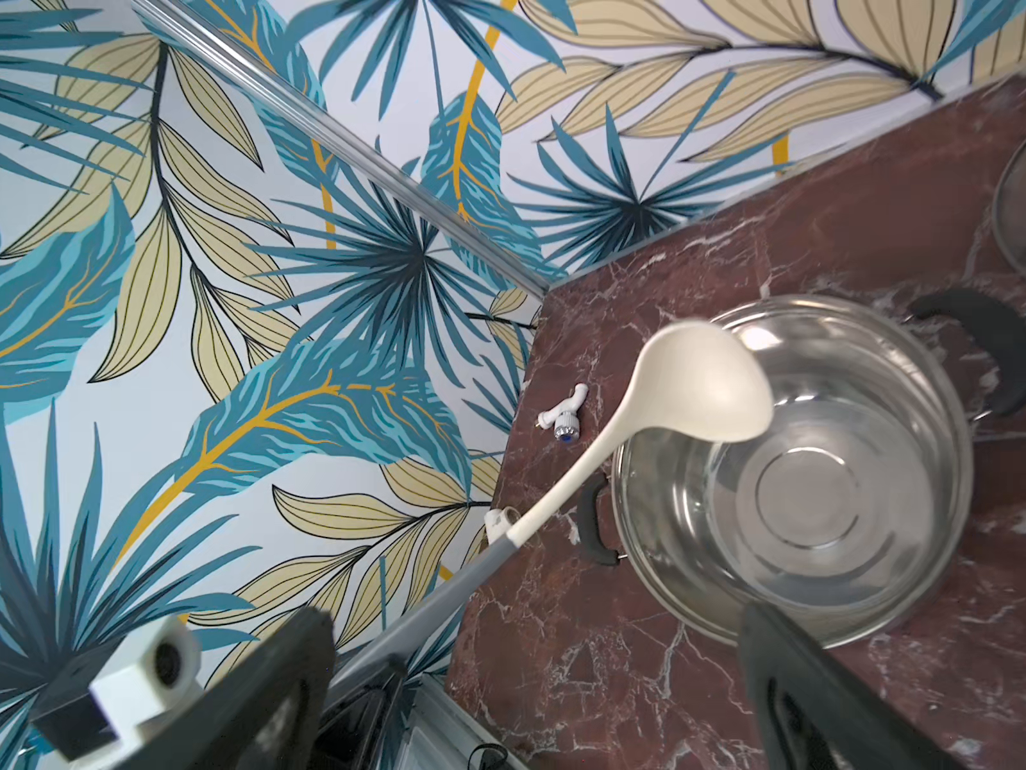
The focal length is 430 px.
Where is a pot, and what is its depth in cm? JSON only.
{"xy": [812, 520], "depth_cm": 39.0}
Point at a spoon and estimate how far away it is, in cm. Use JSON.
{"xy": [697, 391], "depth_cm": 24.1}
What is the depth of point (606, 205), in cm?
72.9
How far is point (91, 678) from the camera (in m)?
0.18
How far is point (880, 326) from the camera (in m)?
0.30
